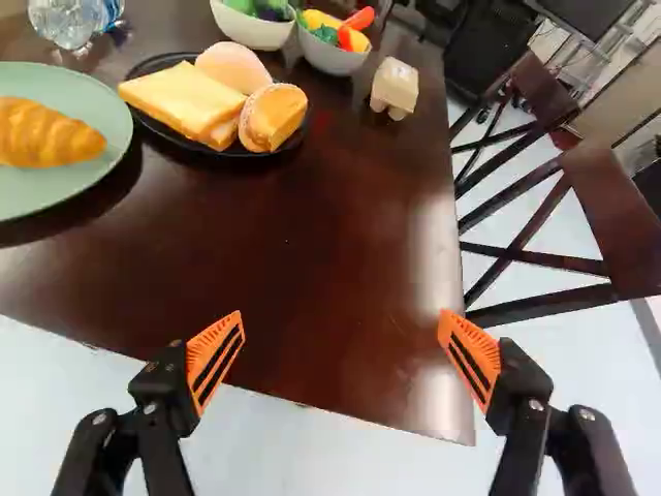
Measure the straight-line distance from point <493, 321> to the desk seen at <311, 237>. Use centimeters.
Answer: 43.7 centimeters
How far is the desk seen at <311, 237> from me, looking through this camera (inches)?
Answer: 12.3 inches
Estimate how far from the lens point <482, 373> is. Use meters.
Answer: 0.126 meters
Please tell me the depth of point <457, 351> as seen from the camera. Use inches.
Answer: 6.0 inches
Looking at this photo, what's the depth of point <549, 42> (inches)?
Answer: 110.8 inches
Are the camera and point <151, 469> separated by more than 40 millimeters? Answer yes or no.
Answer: yes
